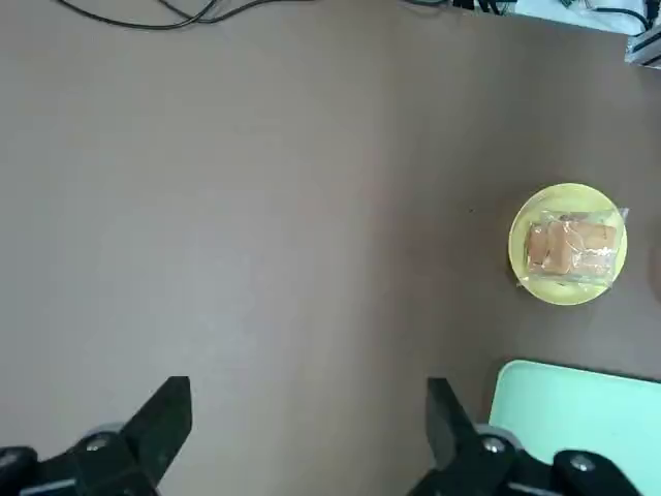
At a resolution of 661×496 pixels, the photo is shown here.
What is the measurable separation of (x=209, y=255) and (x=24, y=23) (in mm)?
426

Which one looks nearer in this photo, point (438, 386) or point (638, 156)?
point (438, 386)

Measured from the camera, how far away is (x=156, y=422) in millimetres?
113

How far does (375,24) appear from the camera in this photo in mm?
599

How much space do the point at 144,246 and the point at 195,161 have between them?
0.149 meters

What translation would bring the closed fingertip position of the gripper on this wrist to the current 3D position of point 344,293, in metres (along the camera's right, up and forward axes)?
(0.027, -0.011, 0.457)

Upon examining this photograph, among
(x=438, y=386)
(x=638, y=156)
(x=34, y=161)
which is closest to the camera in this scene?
(x=438, y=386)

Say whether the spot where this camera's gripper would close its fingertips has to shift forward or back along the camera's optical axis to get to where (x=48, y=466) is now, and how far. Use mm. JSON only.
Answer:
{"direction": "back", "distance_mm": 60}

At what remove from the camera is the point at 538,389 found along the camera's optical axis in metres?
0.628

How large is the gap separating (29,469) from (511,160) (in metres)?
0.658

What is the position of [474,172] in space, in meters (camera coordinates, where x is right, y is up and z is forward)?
(0.219, 0.126, 0.614)

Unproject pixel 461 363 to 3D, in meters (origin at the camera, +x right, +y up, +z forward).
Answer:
(0.201, -0.171, 0.625)

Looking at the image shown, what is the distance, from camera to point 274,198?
23.73 inches

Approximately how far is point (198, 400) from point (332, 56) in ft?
1.834

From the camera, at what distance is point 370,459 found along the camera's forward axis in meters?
0.625

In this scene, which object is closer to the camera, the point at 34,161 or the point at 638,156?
the point at 34,161

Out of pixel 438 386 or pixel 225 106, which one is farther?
pixel 225 106

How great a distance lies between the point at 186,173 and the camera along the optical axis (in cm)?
59.6

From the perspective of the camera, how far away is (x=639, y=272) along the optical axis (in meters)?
0.634

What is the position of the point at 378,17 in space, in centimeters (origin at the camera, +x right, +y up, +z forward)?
(6.9, 35.6, 59.8)

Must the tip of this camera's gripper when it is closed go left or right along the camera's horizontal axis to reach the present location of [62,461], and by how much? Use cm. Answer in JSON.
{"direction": "left", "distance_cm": 5.7}

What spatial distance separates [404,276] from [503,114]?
11.52 inches

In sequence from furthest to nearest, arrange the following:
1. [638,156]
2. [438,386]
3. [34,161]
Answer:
1. [638,156]
2. [34,161]
3. [438,386]

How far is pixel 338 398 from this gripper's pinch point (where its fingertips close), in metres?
0.494

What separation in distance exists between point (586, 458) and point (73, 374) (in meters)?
0.694

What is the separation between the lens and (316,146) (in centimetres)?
60.2

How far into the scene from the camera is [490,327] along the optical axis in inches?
24.61
